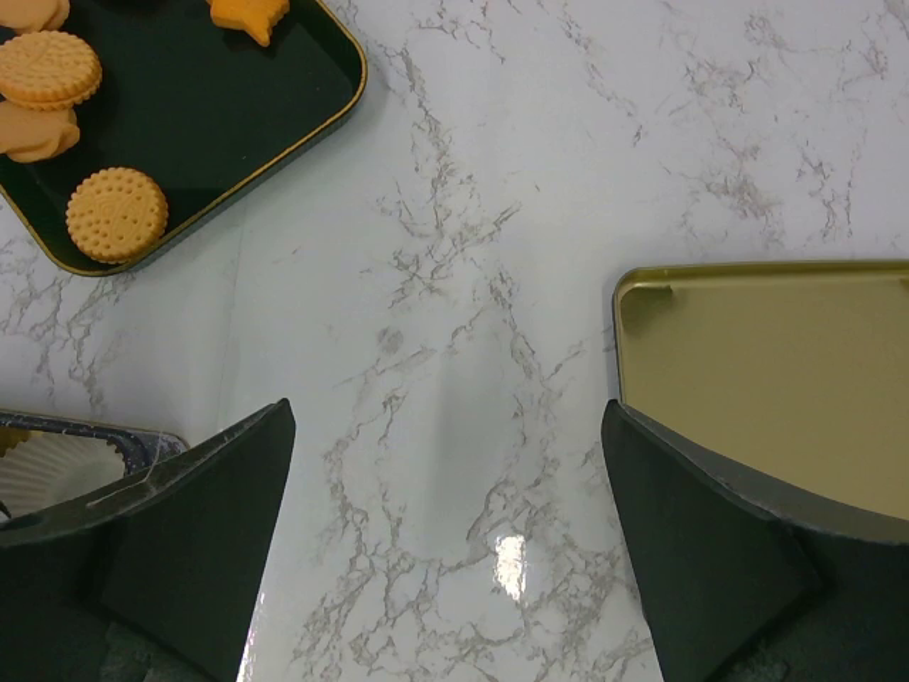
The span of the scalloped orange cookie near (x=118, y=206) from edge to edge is 1.9 inches.
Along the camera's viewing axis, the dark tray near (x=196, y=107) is 11.5 inches out.
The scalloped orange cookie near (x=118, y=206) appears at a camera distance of 10.6 inches.
